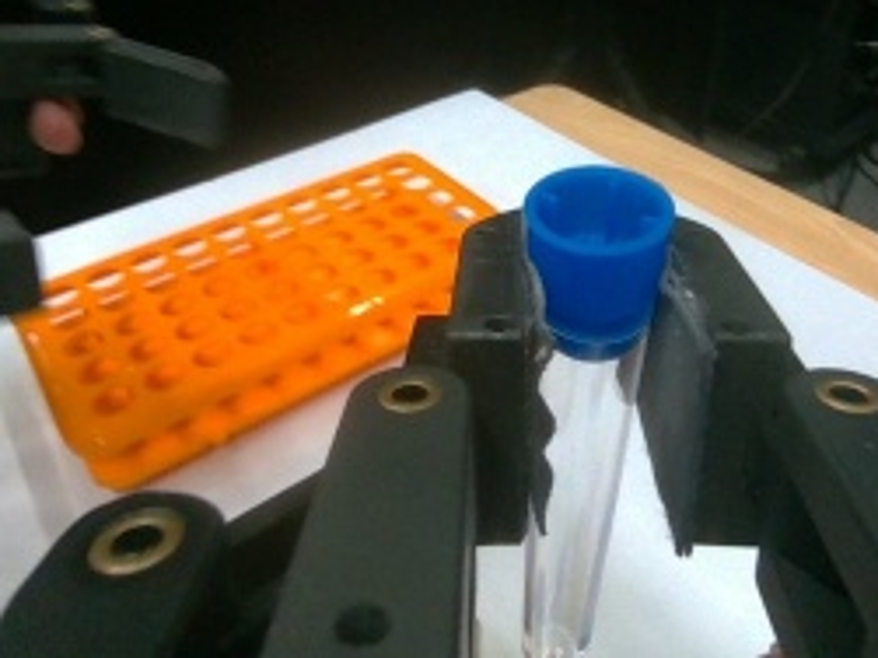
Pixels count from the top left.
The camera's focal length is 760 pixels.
1. Scanning this image right to left, as in Arabic, would you reach the blue-capped test tube after or before the centre?
(1) after
(2) before
(2)
2. If air were blown at the blue-capped test tube from the outside inward toward the photo's middle, which way would the blue-capped test tube be pushed, right or left?
(1) left
(2) right
(1)
